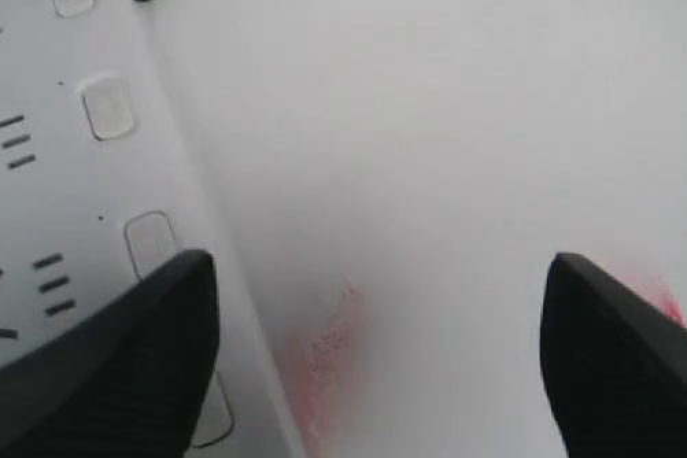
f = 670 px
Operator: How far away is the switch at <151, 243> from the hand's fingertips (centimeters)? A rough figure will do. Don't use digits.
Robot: Eight centimetres.
